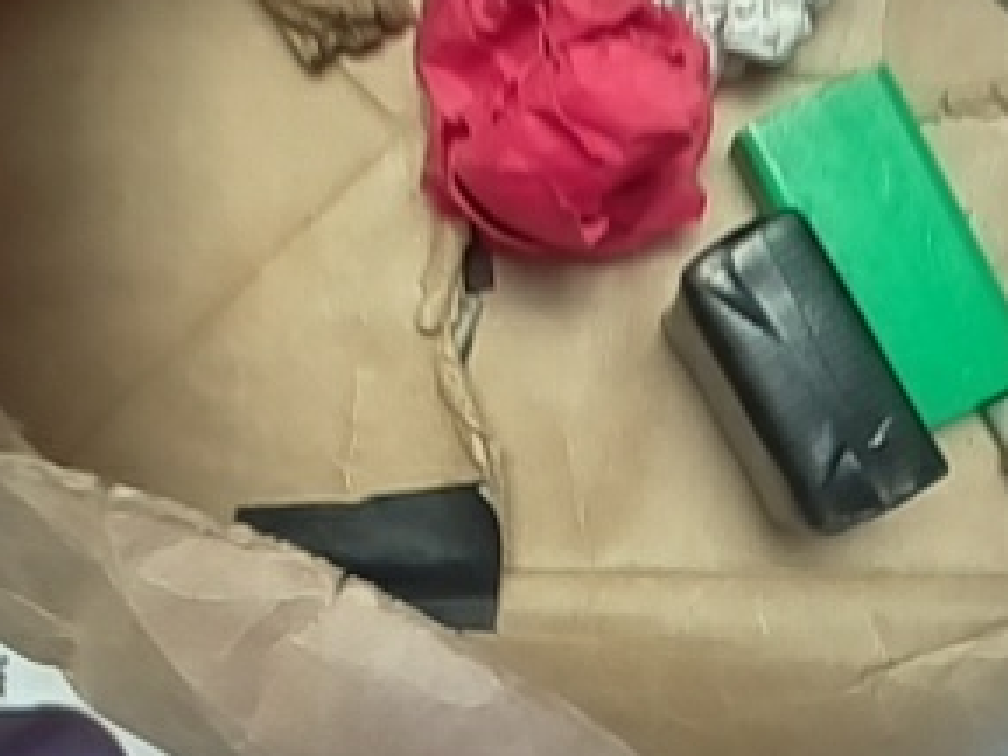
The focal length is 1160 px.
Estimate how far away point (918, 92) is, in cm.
20.8
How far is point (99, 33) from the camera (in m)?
0.202
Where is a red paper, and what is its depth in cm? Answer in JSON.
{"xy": [568, 89], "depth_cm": 15.7}
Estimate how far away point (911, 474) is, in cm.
16.7
